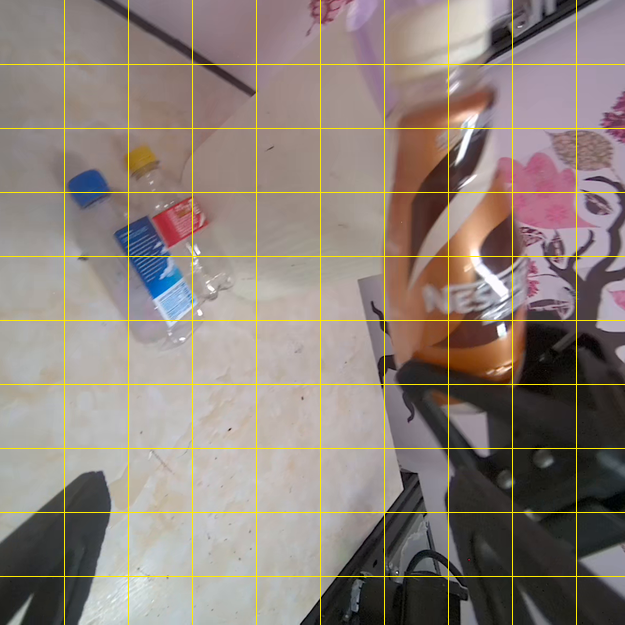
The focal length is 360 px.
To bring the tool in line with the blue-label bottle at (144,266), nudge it left.
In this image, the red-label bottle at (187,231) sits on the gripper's left.
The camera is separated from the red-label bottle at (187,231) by 0.36 m.
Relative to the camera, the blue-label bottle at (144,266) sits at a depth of 0.31 m.
